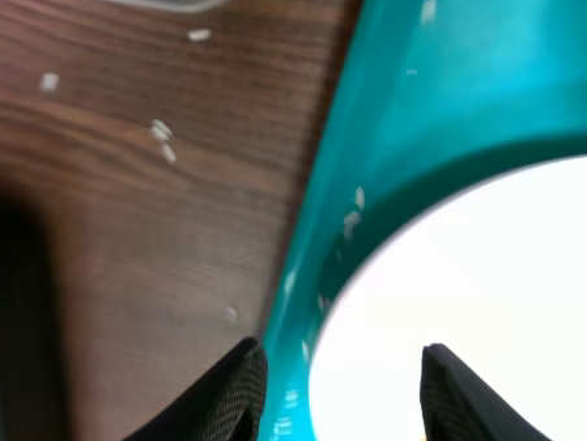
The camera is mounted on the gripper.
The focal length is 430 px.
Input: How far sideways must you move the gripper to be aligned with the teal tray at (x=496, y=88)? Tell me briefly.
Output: Roughly 0.048 meters to the right.
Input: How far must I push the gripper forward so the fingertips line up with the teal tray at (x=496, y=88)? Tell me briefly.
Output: The teal tray at (x=496, y=88): 0.065 meters.
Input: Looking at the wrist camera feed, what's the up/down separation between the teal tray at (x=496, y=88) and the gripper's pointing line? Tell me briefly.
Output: A correction of 0.048 meters up.
